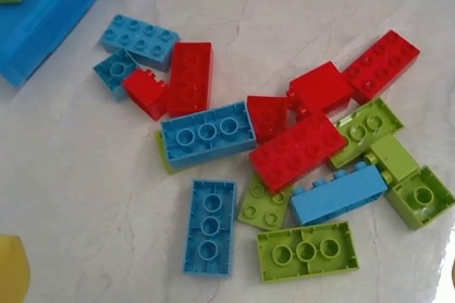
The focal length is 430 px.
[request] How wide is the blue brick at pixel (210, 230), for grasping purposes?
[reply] 3 cm
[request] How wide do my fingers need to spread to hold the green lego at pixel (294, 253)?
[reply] 3 cm
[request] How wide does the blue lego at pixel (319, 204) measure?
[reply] 2 cm
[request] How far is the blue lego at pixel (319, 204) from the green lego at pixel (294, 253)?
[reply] 4 cm
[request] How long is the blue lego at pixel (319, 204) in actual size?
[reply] 6 cm
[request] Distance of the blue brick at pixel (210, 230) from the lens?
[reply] 30 cm
